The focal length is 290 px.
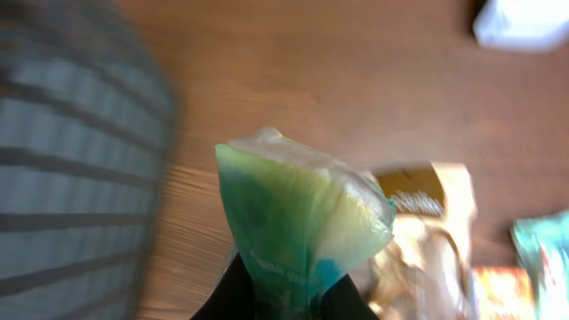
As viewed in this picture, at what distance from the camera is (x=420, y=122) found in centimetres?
34.0

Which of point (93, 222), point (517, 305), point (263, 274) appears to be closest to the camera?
point (263, 274)

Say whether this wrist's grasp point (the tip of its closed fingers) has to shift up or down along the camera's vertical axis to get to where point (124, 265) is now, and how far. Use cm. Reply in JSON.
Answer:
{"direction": "down", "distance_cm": 7.2}

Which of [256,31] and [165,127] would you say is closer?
[165,127]

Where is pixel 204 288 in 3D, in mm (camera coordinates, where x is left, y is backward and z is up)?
(93, -332, -147)

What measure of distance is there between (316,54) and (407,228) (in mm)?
234

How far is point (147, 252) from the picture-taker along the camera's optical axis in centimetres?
33.6

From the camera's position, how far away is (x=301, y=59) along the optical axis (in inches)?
14.61

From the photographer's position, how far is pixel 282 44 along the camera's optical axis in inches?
14.87

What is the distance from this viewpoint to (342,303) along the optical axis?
0.198 ft

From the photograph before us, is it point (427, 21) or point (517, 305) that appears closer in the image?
point (517, 305)

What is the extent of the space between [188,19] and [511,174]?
45.1 centimetres

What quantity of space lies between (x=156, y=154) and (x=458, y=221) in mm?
327

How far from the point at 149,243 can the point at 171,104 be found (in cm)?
16.7

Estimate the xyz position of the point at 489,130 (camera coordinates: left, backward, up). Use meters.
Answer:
(-0.235, -0.330, 0.036)

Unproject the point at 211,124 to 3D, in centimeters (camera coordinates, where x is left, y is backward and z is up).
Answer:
(9.5, -36.8, 4.6)

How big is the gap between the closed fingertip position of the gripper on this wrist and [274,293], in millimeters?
24

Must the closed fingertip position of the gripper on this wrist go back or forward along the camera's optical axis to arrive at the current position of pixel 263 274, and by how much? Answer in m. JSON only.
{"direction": "back", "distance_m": 0.023}

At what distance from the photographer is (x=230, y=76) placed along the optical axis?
377 millimetres

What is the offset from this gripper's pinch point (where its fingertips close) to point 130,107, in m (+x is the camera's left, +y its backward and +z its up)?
(0.141, -0.167, 0.083)

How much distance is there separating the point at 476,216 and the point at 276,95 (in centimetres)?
26.8

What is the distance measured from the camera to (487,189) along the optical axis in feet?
1.045

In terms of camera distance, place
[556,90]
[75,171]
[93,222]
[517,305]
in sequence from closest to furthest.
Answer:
[75,171] → [93,222] → [517,305] → [556,90]

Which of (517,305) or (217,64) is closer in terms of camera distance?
(517,305)

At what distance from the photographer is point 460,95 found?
1.118 feet

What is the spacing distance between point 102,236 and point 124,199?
0.038 m

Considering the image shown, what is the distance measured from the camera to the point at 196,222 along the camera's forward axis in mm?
347
